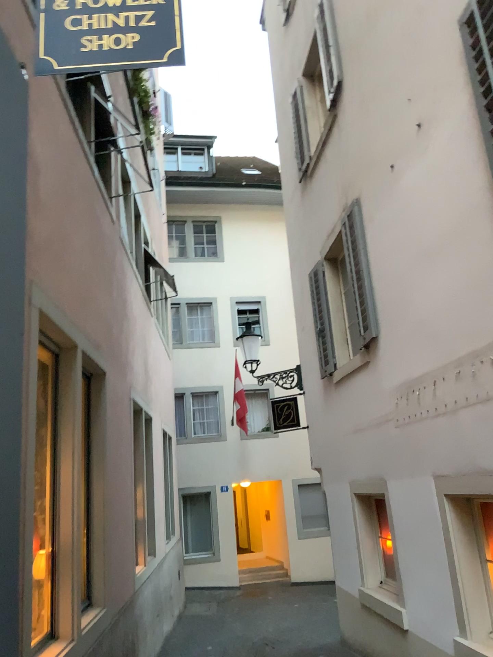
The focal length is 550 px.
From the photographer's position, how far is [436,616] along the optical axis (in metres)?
4.36

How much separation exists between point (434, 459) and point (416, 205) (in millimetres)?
2047

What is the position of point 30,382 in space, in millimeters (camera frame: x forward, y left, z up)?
(2781, 1087, -309)

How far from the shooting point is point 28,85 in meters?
3.44

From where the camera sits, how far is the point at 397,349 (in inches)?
195

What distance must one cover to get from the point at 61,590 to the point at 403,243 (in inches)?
148

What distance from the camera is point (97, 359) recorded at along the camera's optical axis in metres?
4.87

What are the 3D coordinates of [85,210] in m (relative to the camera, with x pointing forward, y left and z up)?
(4.92, 1.44, 1.00)

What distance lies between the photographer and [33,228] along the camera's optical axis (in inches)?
132

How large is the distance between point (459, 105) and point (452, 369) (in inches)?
72.5

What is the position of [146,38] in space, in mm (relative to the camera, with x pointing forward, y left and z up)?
(2645, 477, 1365)

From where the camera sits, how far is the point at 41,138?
11.8ft

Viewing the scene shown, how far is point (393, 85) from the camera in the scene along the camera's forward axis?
16.3 ft

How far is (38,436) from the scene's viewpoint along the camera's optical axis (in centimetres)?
395

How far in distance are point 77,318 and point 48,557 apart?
1.75 metres

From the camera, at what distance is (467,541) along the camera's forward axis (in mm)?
4156
